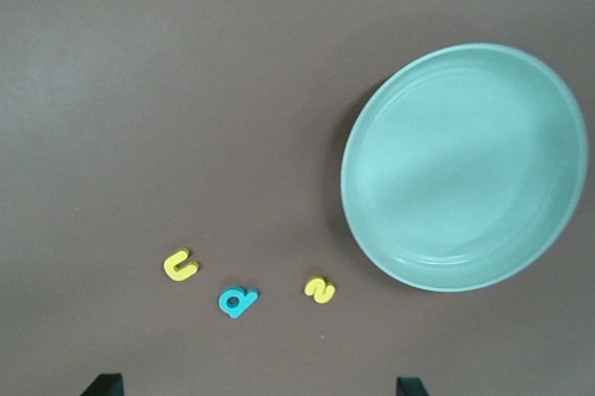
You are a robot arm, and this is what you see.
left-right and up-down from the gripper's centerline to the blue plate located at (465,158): Right by 0.154 metres, up by 0.082 metres
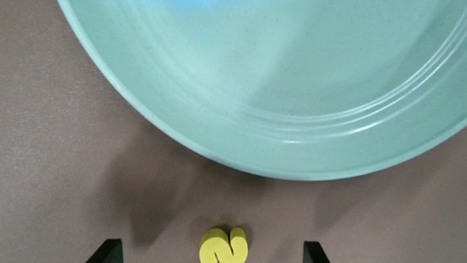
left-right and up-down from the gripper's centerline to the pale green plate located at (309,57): Right by 0.043 metres, up by 0.095 metres
